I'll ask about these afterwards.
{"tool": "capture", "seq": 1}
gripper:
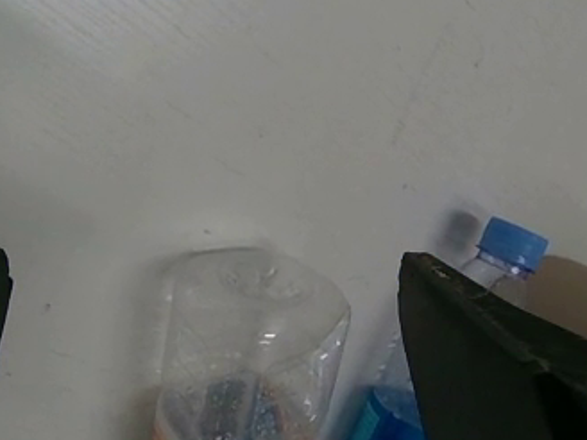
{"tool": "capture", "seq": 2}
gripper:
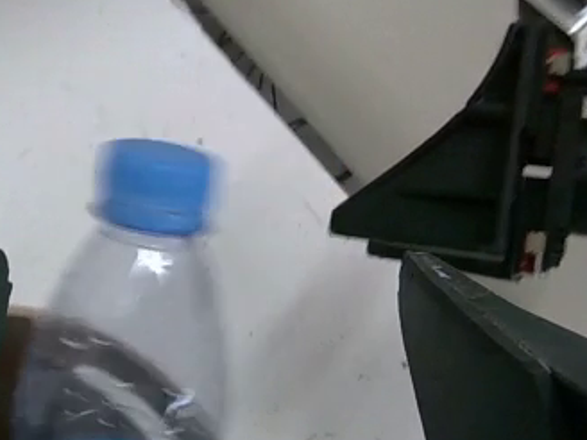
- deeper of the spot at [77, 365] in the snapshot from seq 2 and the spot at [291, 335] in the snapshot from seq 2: The spot at [291, 335] in the snapshot from seq 2.
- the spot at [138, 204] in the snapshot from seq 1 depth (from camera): 280 mm.
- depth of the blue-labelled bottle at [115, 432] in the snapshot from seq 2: 182 mm.
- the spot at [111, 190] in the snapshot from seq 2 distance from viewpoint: 187 mm.
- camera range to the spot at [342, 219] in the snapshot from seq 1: 352 mm.
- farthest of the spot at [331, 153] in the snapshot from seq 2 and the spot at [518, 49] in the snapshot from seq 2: The spot at [331, 153] in the snapshot from seq 2.
